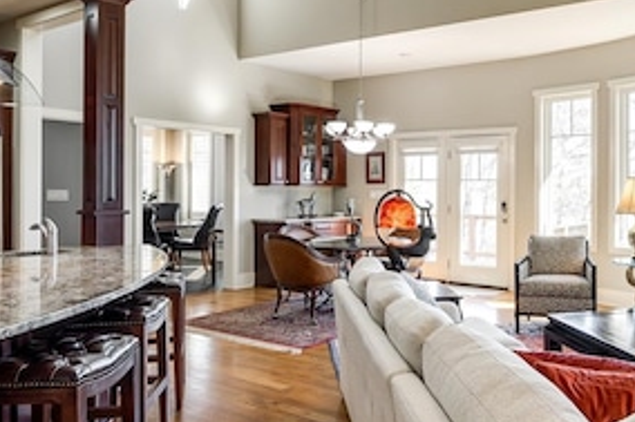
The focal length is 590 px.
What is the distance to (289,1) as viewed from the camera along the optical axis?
708cm

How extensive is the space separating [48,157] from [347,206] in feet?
11.9

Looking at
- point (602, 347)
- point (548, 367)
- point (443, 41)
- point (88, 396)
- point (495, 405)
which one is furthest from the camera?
point (443, 41)

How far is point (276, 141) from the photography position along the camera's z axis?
7787 millimetres

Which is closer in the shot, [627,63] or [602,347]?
[602,347]

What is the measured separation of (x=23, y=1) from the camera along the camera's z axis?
475 cm

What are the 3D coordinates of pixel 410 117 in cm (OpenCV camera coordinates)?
(129, -127, 784)

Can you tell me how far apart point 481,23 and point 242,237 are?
3965 mm

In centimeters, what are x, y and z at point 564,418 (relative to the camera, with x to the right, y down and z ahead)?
(47, 39, 106)

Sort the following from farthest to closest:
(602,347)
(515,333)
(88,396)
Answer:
(515,333) > (602,347) > (88,396)

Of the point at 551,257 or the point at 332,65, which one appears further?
the point at 332,65

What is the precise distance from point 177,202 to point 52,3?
16.0 feet

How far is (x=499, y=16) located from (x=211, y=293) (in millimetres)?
4582

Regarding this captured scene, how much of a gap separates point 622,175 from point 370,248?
8.93 ft

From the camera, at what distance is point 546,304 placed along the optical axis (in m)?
4.70

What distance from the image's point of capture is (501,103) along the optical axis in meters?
6.81

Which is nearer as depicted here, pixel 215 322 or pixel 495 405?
pixel 495 405

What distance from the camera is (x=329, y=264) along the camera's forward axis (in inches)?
220

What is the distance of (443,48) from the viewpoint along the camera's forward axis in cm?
636

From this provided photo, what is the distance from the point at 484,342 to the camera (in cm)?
152

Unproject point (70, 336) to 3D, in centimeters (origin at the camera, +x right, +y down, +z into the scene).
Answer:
(-90, 47, 257)

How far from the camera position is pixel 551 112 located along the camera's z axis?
20.9ft

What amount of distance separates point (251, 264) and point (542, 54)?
4359 millimetres
